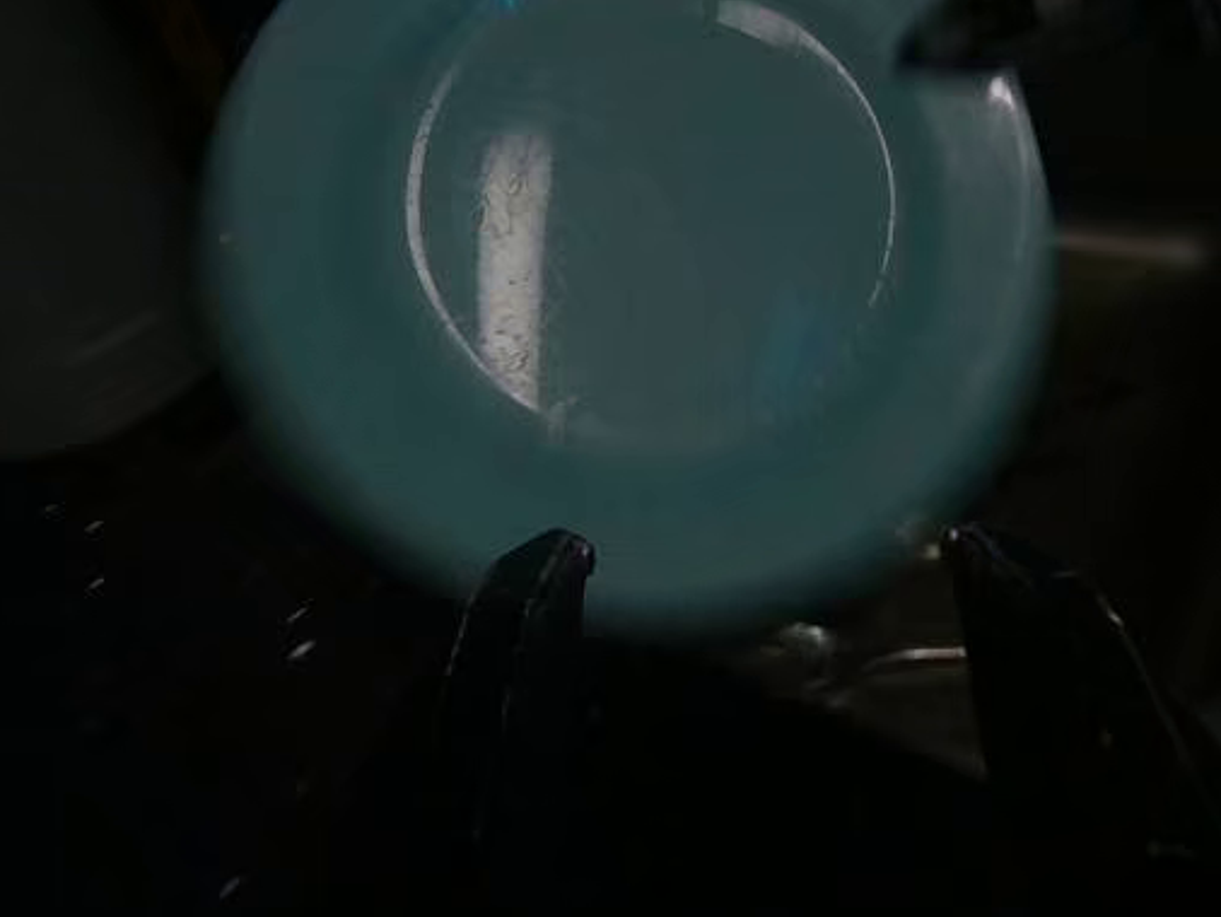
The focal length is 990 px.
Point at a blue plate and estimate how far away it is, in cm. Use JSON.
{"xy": [604, 247], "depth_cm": 22.8}
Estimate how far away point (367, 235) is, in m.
0.23
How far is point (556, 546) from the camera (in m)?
0.10
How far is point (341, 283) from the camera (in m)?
0.22
